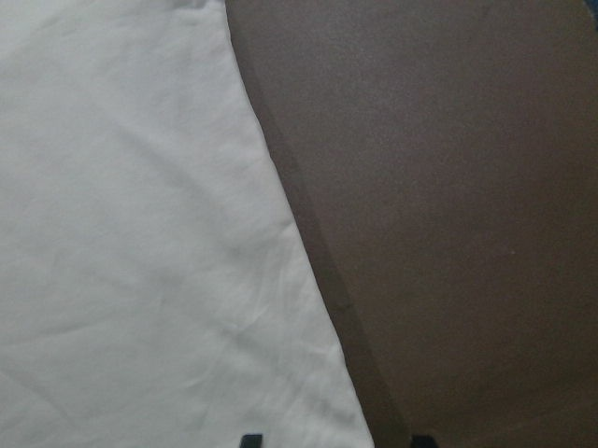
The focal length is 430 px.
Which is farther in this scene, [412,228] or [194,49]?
[194,49]

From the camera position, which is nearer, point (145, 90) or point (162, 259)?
point (162, 259)

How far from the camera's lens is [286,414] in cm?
17.2

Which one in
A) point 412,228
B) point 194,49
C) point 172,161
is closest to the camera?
point 412,228

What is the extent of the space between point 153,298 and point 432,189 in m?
0.136

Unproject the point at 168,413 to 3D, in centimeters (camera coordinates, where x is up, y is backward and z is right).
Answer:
(-8.0, -18.1, -5.5)

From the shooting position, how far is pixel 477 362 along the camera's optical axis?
0.168m

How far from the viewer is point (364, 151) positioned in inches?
8.06

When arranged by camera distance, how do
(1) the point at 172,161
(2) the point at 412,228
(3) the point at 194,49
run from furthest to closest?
(3) the point at 194,49
(1) the point at 172,161
(2) the point at 412,228

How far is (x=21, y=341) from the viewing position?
20.3 cm

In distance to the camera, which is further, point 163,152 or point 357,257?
point 163,152

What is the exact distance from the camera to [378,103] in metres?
0.212

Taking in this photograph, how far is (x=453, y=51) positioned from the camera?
21.4 cm

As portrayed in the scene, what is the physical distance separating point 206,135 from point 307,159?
0.054m

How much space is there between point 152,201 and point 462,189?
0.480 feet

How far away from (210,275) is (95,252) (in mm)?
62

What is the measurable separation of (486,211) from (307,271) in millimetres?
81

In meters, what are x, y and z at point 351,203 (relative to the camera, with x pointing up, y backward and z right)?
(0.009, -0.198, 0.024)

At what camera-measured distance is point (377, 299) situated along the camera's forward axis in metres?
0.182

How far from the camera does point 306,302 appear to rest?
181 millimetres

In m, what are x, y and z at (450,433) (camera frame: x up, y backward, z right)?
(-0.080, -0.162, 0.057)

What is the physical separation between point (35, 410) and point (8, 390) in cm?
1.8

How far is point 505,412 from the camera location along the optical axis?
16.2 centimetres
